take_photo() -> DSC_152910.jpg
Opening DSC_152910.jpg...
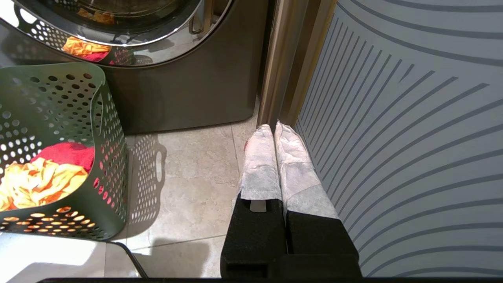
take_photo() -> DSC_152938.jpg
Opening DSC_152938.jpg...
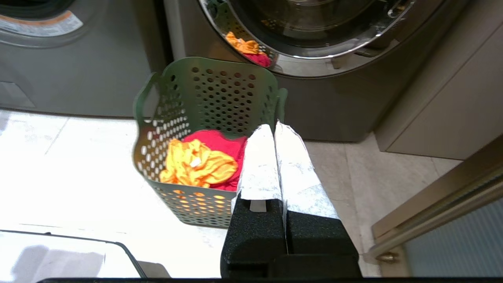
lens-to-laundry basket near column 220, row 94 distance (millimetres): 766
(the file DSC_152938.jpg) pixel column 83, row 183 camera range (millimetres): 772
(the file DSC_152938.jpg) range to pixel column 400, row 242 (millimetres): 541
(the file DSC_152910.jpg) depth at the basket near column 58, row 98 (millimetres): 686
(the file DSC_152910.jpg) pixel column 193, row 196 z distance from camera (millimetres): 779
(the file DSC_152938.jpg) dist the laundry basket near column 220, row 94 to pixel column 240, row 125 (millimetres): 136
